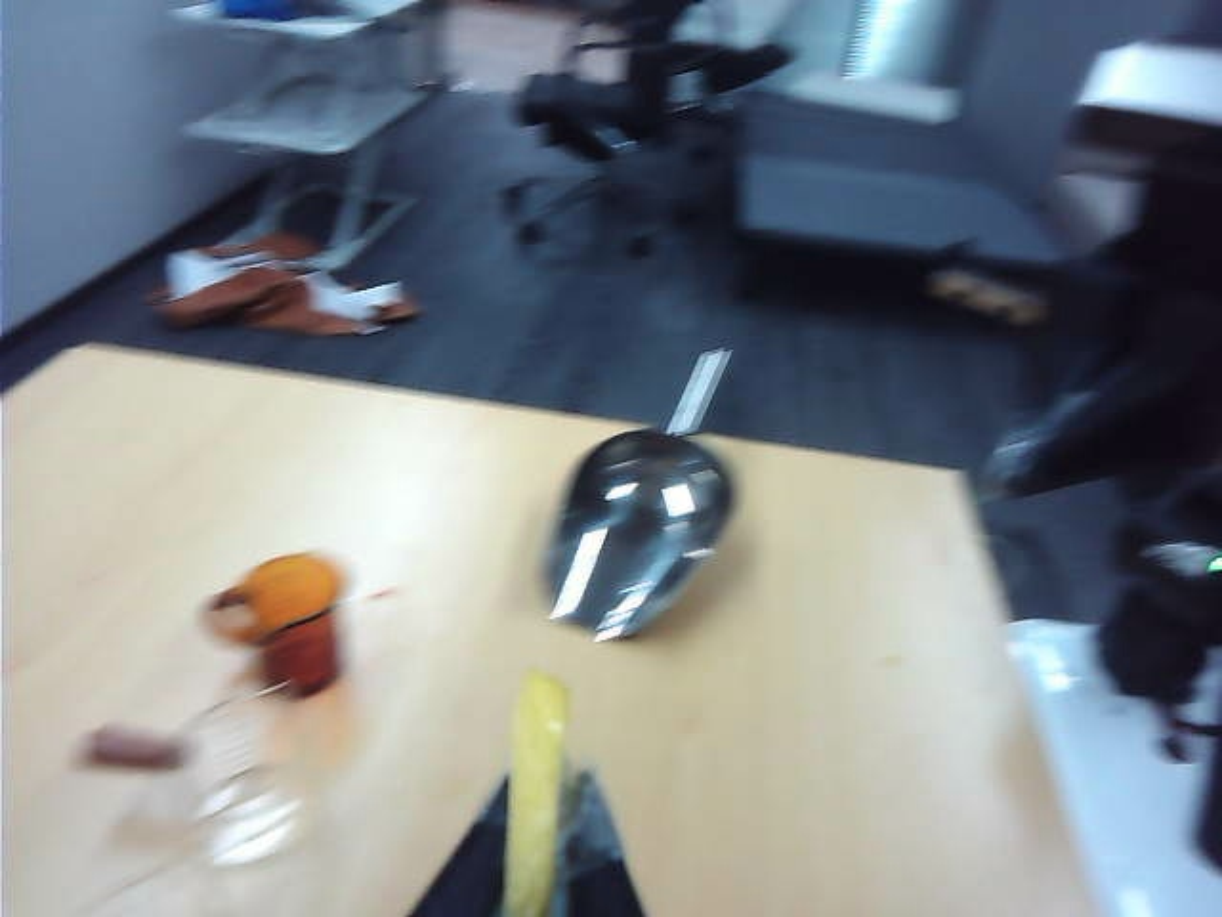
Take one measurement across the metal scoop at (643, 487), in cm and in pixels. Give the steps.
Actual size ≈ 11.5 cm
Edges: (582, 462), (725, 522)
Apparent size = √((725 - 582)² + (522 - 462)²) = 155 px
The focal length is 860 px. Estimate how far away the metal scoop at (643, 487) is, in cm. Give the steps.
Depth = focal length · actual size / apparent size = 860 · 11.5 / 155 = 63.8 cm
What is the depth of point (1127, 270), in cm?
30.8
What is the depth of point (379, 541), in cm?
61.7
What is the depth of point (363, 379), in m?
2.279
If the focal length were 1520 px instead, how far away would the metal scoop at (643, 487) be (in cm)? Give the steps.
Depth = focal length · actual size / apparent size = 1520 · 11.5 / 155 = 112.8 cm
